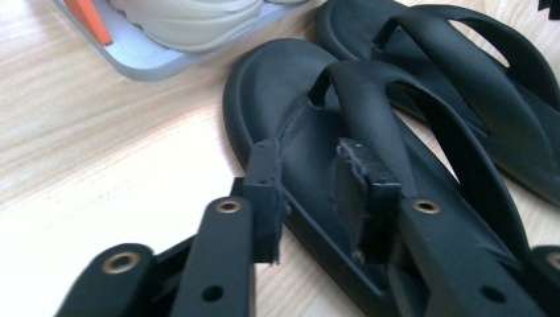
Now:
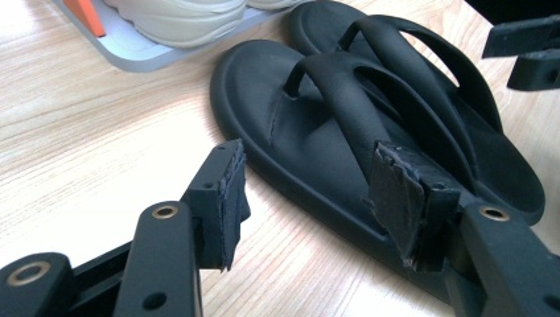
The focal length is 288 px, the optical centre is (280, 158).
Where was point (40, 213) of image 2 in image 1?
[46, 243]
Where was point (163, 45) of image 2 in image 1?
[173, 50]
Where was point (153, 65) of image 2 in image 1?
[164, 73]
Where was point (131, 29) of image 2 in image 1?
[140, 34]
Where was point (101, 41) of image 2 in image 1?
[108, 50]
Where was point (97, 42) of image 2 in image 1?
[104, 51]
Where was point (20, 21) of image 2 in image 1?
[27, 33]
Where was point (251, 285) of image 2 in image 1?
out of view
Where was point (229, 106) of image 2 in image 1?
[246, 117]
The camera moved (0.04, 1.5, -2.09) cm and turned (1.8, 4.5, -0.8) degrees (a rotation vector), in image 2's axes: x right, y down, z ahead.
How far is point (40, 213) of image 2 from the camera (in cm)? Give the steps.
Same point in image 1: (46, 243)
Lens distortion: small
With the camera's turn undone = (46, 243) rotated by (-1.8, -4.5, 0.8) degrees = (2, 256)
Parallax in y = 256 − 213 = 43 px
Pixels from centre = 256 − 158 = 98 px
Depth = (focal length × move down − pixels from centre × move ahead) ÷ parallax = (288 × 1.5 − 98 × (-2.09)) ÷ 43 = (432 − (-204.82)) ÷ 43 = 636.82 ÷ 43 = 14.8 cm
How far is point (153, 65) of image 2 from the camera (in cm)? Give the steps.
Same point in image 1: (164, 73)
Lens distortion: small
With the camera's turn undone = (164, 73) rotated by (-1.8, -4.5, 0.8) degrees = (139, 78)
Parallax in x = 139 − 153 = -14 px
Pixels from centre = 139 − 280 = -141 px
Depth = (focal length × move right − pixels from centre × move ahead) ÷ parallax = (288 × 0.04 − (-141) × (-2.09)) ÷ (-14) = (11.52 − 294.69) ÷ (-14) = -283.17 ÷ (-14) = 20.2 cm
